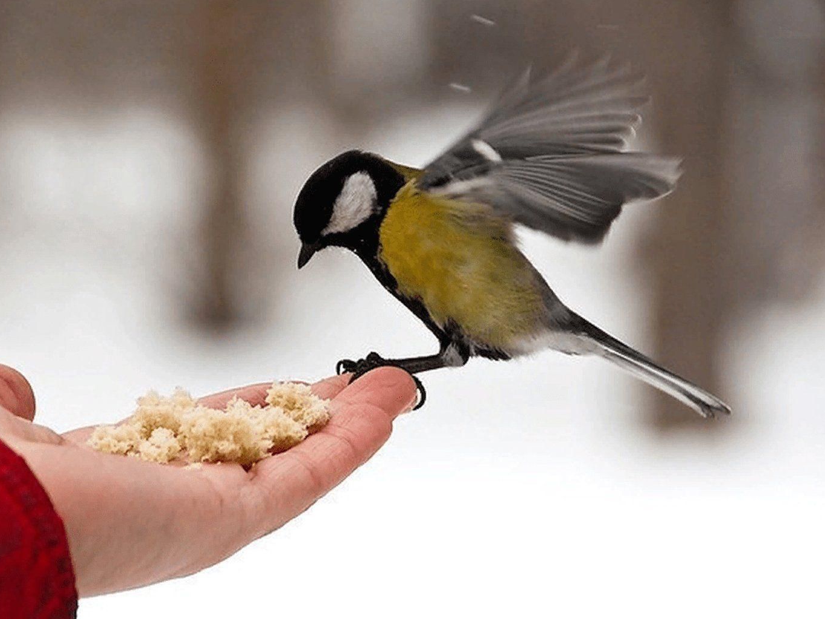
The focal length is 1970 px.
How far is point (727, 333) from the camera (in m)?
0.739
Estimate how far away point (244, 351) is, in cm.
72.4
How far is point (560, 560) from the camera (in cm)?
70.2
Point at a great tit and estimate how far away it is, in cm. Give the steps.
Pixel: (479, 215)
Edges: (298, 264), (677, 160)
Size in the image = √((677 - 298)² + (264 - 160)²) = 393 px
Actual size ≈ 11.7 cm
Distance = focal length × actual size / size in the image = 1970 × 11.7 / 393 = 58.6 cm
